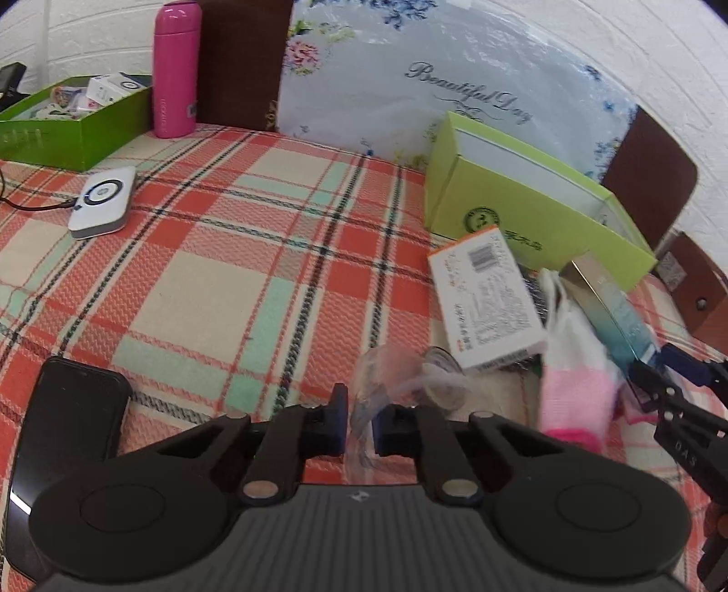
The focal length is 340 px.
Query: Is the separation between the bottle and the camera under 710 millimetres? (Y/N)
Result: Y.
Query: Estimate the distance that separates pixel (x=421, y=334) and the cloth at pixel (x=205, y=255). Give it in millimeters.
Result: About 173 millimetres.
